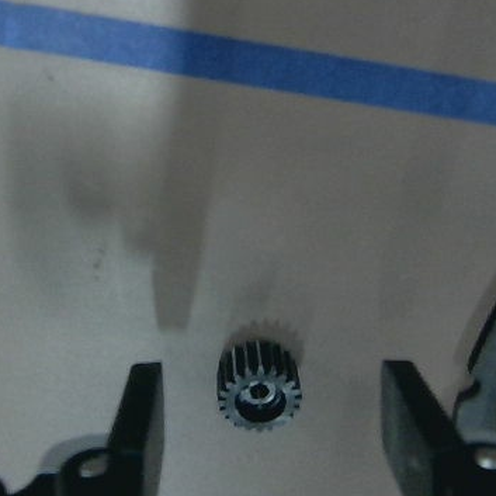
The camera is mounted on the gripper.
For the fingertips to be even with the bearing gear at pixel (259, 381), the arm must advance 0.6 centimeters.
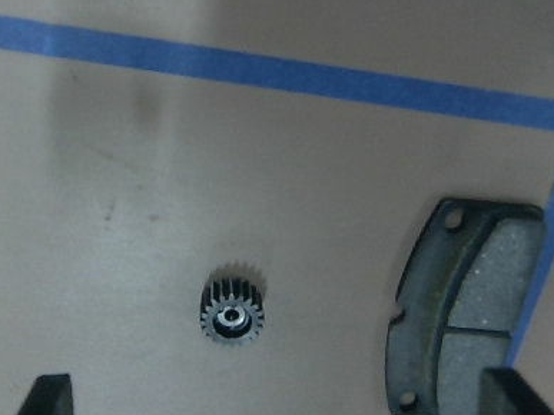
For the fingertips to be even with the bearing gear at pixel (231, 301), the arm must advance 6.0 centimeters.
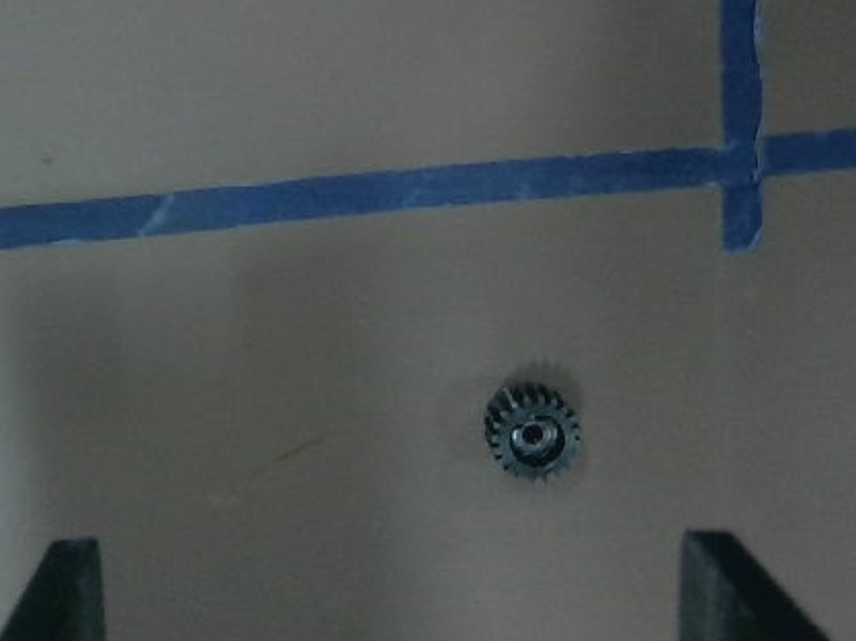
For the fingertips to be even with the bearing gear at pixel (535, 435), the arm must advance 7.2 centimeters.
